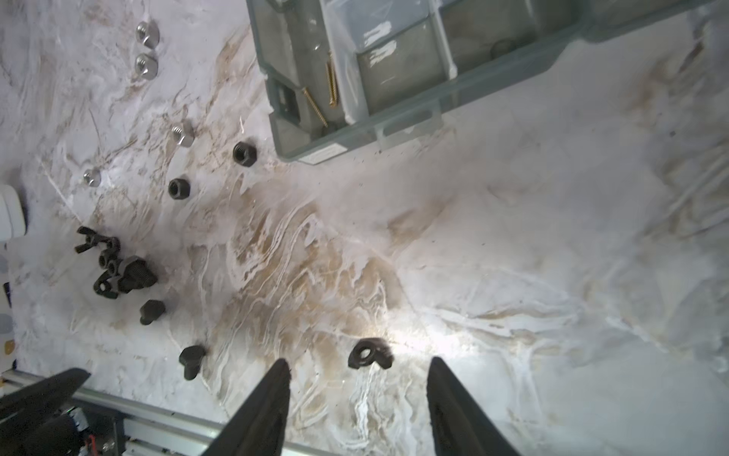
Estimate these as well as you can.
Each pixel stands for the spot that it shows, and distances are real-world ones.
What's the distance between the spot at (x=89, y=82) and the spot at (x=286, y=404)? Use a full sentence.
Taking depth into account, the spot at (x=89, y=82) and the spot at (x=286, y=404) are 53.0 cm apart.
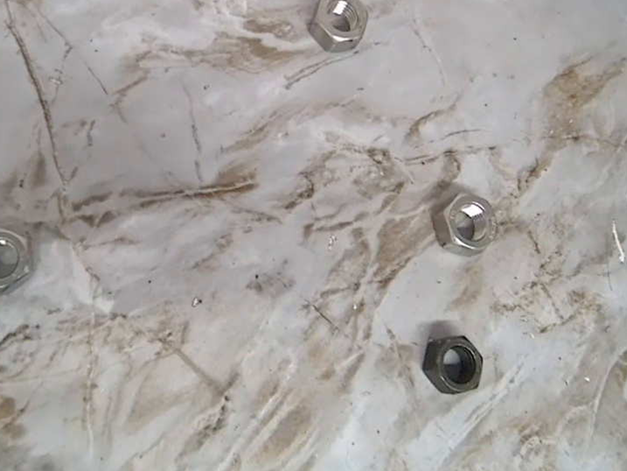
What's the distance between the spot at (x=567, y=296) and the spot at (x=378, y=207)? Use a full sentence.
Taking depth into account, the spot at (x=567, y=296) and the spot at (x=378, y=207) are 9.8 cm apart.
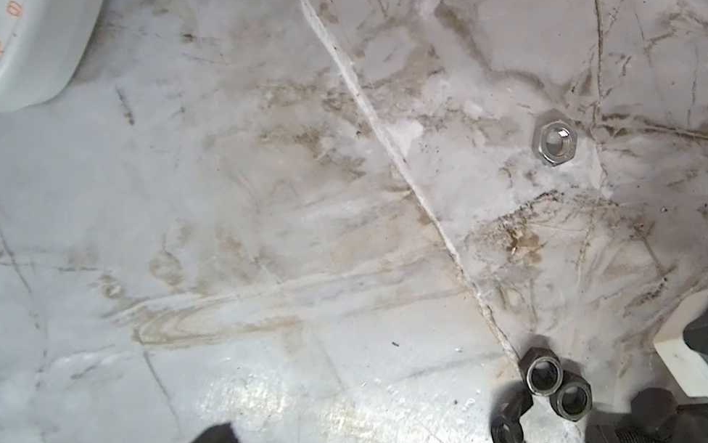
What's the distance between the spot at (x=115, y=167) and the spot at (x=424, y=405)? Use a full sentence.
Taking depth into account, the spot at (x=115, y=167) and the spot at (x=424, y=405) are 18.9 cm apart.
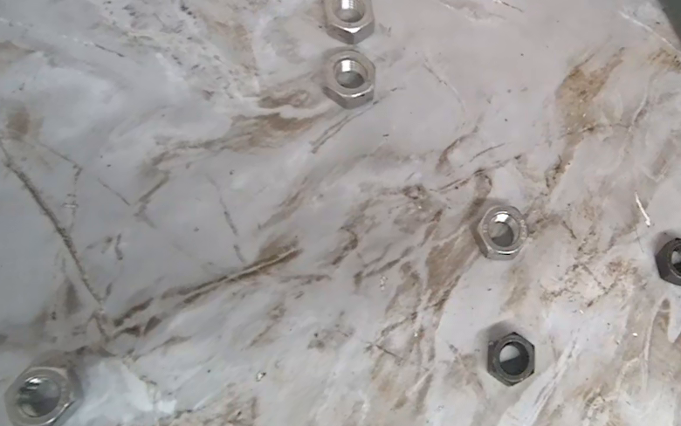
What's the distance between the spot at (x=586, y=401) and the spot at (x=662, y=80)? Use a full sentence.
Taking depth into account, the spot at (x=586, y=401) and the spot at (x=662, y=80) are 18.2 cm apart.
